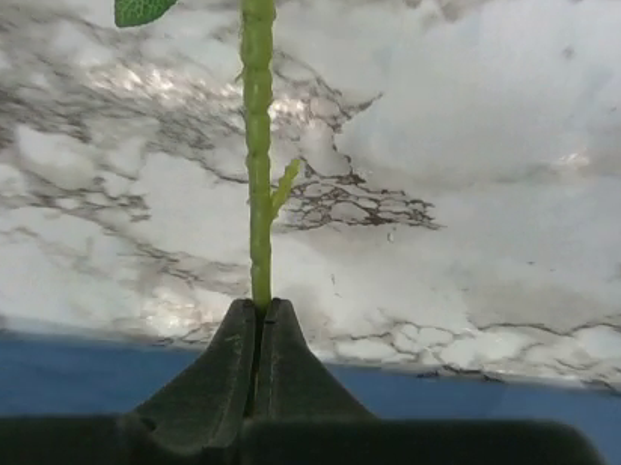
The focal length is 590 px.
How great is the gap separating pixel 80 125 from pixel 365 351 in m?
0.156

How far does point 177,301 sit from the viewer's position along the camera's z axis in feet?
0.852

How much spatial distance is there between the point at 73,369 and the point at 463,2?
231 millimetres

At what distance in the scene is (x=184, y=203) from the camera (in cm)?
25.2

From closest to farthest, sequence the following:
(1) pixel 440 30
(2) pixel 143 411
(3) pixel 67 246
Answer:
(2) pixel 143 411 < (1) pixel 440 30 < (3) pixel 67 246

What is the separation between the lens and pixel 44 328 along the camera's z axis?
10.55 inches

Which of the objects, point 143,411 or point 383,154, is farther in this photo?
point 383,154

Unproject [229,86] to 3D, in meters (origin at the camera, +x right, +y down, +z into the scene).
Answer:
(-0.033, -0.060, 0.241)

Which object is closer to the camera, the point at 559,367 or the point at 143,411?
the point at 143,411

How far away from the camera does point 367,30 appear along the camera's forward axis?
0.233 meters

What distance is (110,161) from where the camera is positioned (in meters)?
0.252

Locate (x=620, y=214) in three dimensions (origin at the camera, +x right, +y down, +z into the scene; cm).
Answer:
(12.2, -0.7, 23.5)

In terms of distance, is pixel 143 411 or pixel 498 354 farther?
pixel 498 354

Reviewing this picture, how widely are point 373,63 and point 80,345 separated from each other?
0.179m

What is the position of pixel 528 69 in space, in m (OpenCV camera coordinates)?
(0.084, -0.063, 0.230)

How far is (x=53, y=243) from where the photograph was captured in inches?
10.26

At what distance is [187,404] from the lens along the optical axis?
0.082 m

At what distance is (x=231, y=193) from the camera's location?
249mm

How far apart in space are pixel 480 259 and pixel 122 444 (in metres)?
0.222

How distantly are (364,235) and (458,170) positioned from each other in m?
0.046

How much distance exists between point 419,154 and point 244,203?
7.5 cm

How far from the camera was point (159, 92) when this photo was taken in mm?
245

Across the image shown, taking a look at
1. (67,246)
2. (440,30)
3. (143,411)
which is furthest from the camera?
(67,246)
